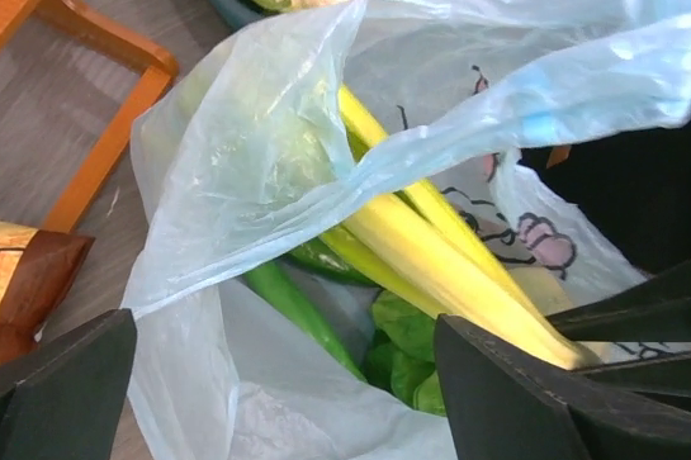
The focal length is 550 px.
If the gripper wants to steer clear of the green pepper at column 268, row 281, which way should it move laterally? Right.
do the fingertips undershoot the green pepper at column 268, row 281 when the gripper goes 30 cm forward? No.
